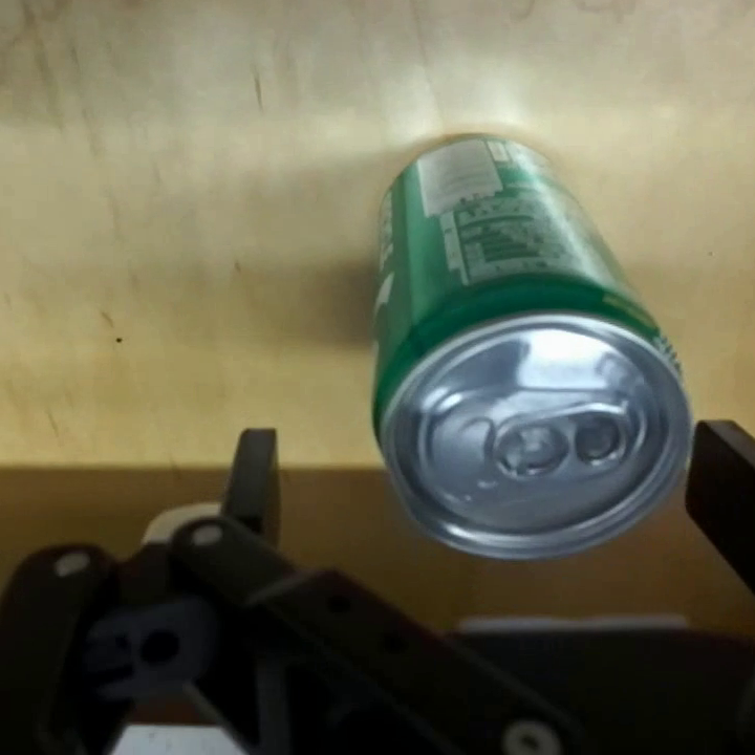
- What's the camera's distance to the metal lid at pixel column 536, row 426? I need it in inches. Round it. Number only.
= 5
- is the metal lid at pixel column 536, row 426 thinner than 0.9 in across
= nope
